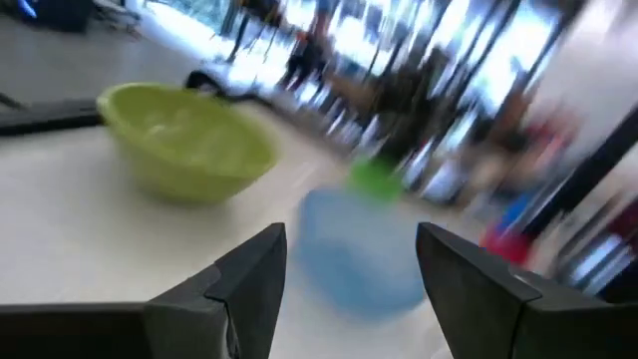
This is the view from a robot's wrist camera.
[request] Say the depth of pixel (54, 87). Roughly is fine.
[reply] Its depth is about 2055 mm.
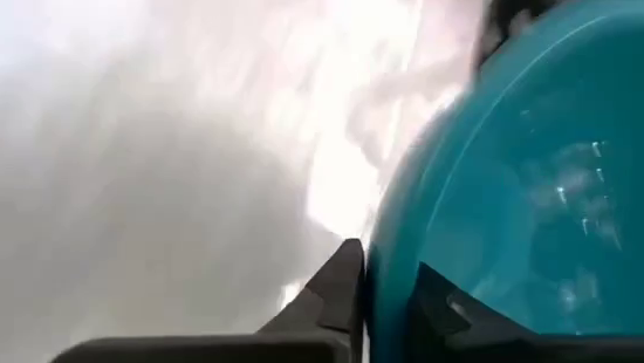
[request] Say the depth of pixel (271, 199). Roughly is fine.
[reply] Its depth is about 147 mm.
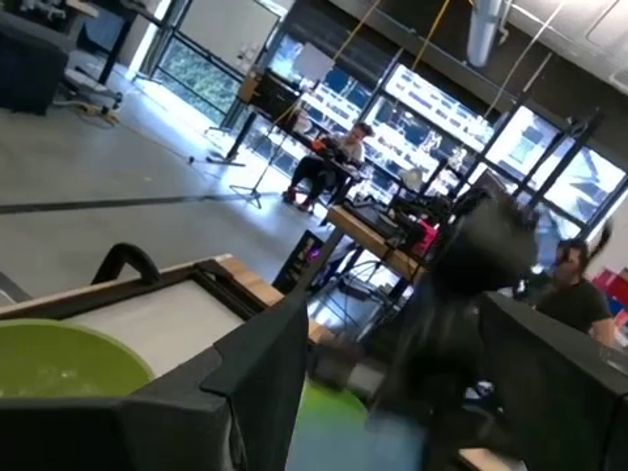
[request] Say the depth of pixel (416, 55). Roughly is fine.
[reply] Its depth is about 4082 mm.
